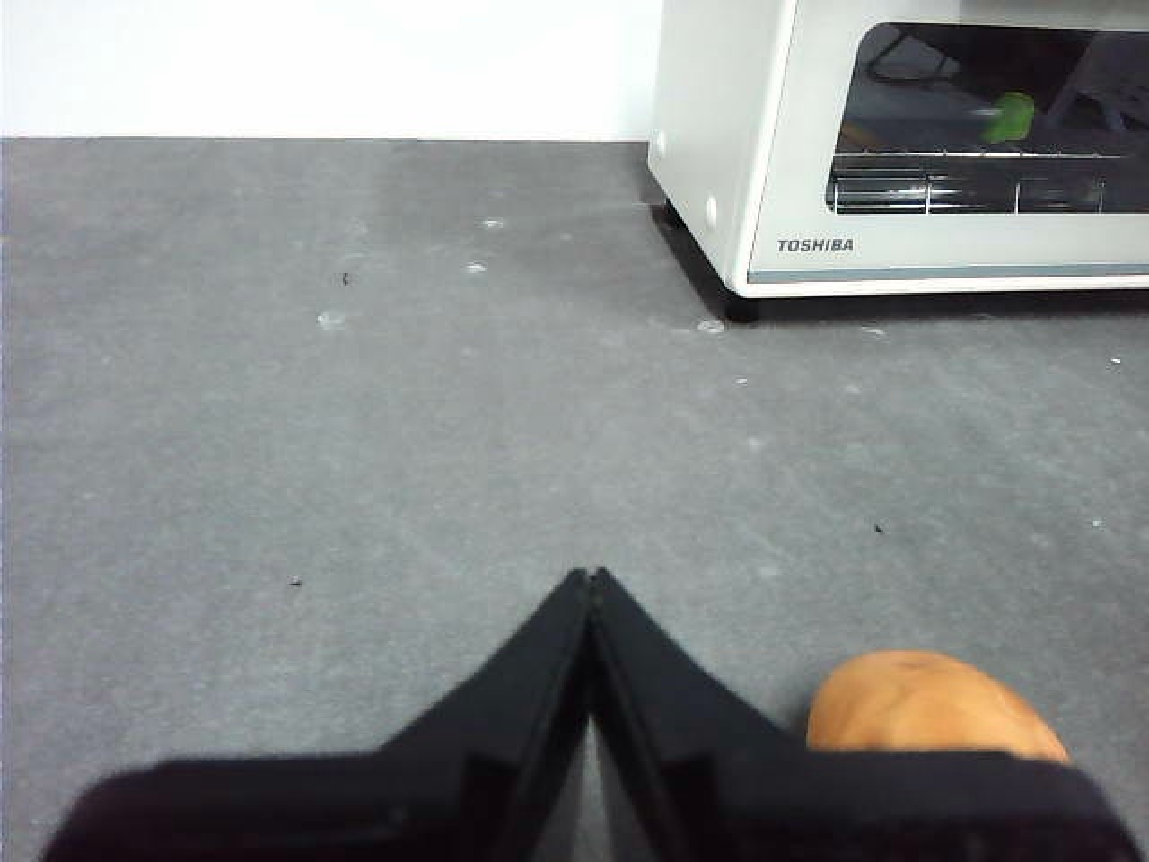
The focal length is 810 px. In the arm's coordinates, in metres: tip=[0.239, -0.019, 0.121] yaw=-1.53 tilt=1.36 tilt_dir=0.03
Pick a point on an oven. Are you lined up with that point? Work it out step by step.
Oven: pixel (719, 110)
Spot straight below the gripper: below the image
Gap right in the image ≈ 0.067 m
Gap up in the image ≈ 0.372 m
Image right, in the arm's axes = (cos(yaw), sin(yaw)) = (cos(-1.53), sin(-1.53)) = (0.041, -0.999)
Image up, in the arm's axes = (-sin(yaw), cos(yaw)) = (0.999, 0.041)
Move = gap right · image right + gap up · image up = 0.067 · (0.041, -0.999) + 0.372 · (0.999, 0.041) = (0.374, -0.052) m
Target = tip + move = (0.239, -0.019) + (0.374, -0.052) = (0.613, -0.071) m
Distance to move = √(0.374² + (-0.052)²) = 0.378 m
Lined up (within 0.02 m)? 0.378 ≥ 0.02, so no
